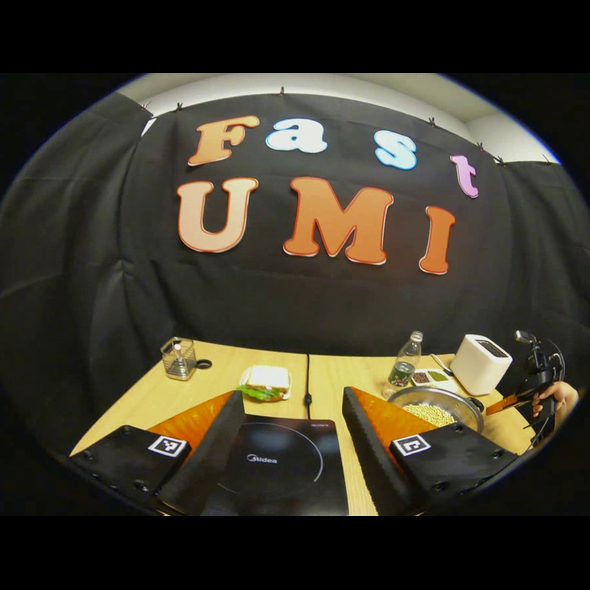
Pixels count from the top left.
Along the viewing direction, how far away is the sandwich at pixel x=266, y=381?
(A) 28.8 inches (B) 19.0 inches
B
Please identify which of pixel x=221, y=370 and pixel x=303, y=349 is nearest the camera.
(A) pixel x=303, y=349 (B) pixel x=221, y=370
B
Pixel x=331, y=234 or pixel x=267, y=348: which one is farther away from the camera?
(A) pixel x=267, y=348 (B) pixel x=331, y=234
A
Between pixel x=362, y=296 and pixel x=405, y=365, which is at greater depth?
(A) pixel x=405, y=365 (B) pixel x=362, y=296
B
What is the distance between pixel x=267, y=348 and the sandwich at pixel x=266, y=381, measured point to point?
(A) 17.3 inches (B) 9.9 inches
B
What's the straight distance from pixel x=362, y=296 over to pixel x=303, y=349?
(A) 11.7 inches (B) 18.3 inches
A
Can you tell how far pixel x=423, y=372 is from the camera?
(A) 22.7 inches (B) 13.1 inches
A
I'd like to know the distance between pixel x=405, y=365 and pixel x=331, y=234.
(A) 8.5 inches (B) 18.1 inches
B
